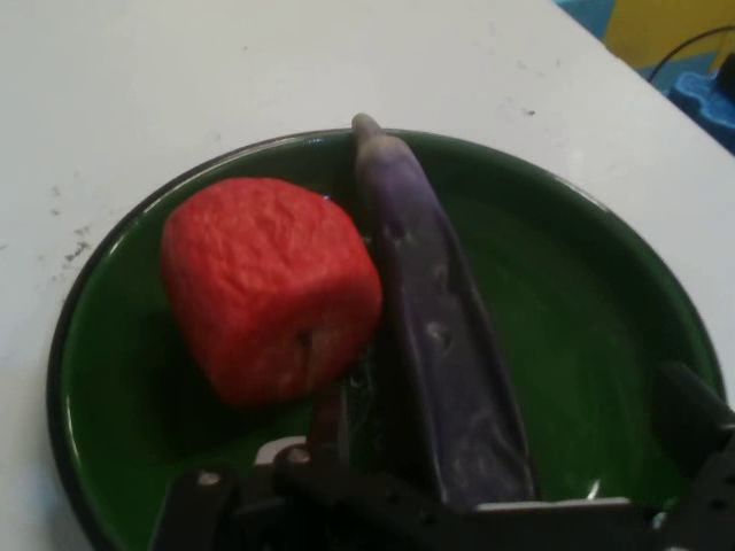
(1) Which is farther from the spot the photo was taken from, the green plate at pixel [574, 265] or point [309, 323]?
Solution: The green plate at pixel [574, 265] lies farther out.
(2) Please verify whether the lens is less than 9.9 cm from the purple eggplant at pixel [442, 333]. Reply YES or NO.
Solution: NO
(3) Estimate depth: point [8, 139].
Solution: 33.3 cm, roughly.
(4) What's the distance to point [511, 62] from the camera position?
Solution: The camera is 41.8 cm from point [511, 62].
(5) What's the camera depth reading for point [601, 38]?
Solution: 109.2 cm, roughly.
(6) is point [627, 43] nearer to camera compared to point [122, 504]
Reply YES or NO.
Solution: NO
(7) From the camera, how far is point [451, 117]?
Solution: 37.6 cm.
